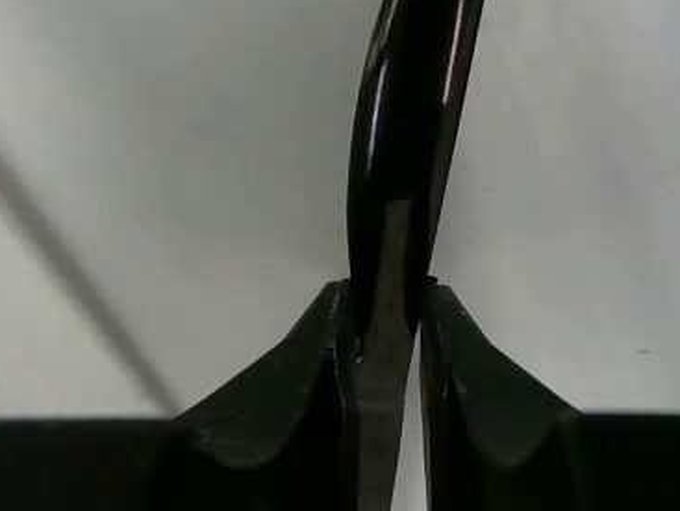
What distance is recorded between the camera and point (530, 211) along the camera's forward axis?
156 mm

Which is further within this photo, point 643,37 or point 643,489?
point 643,37

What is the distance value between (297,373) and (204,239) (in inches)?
2.69

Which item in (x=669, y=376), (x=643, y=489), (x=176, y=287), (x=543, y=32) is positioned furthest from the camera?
(x=669, y=376)

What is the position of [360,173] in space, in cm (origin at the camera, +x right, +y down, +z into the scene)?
(0.4, -1.4, 12.1)

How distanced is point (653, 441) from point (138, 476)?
0.024m

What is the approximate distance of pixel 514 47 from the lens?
0.129 meters

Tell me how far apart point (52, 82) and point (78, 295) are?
5.4 centimetres

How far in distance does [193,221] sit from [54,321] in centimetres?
4.5

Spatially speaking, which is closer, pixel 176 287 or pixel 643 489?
pixel 643 489

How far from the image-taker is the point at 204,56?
0.424 feet

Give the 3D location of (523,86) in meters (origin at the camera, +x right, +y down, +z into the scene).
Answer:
(0.035, -0.032, 0.135)

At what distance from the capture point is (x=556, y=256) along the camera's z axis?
0.165 m

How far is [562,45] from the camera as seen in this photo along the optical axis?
129 millimetres

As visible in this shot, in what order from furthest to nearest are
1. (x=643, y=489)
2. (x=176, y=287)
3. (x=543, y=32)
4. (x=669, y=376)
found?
(x=669, y=376), (x=176, y=287), (x=543, y=32), (x=643, y=489)

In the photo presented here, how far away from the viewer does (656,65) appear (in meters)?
0.133

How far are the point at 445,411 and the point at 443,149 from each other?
0.158ft

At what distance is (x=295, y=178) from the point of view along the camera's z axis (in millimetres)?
148

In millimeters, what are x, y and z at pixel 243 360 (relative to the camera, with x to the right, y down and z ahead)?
(-23, 26, 185)

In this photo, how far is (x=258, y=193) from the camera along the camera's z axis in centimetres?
15.0

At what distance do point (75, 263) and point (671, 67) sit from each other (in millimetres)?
129

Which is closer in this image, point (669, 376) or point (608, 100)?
point (608, 100)

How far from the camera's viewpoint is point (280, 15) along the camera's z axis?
12.4 centimetres
